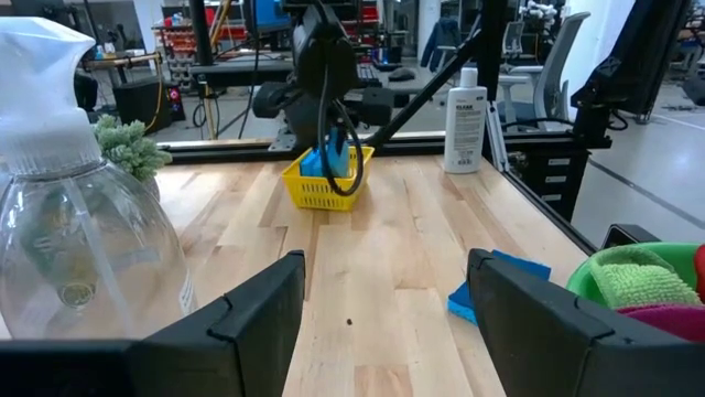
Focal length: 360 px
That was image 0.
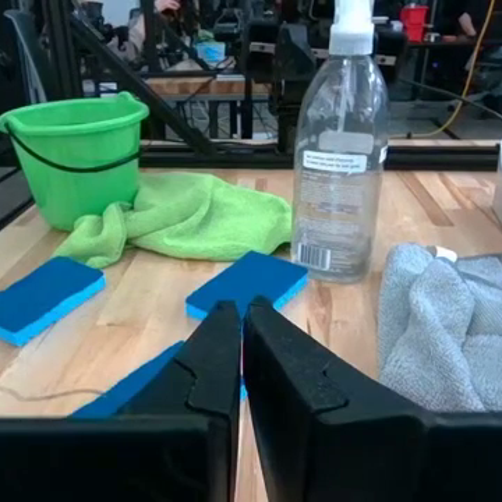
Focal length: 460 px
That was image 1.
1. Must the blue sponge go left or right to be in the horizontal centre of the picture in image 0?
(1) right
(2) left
2
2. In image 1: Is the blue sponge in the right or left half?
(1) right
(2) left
2
